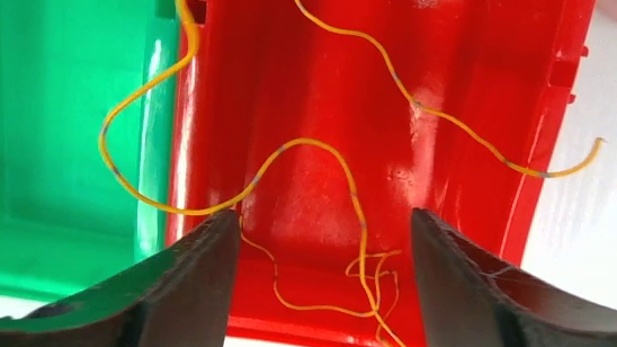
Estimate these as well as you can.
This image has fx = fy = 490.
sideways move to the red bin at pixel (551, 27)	right 6.9 centimetres
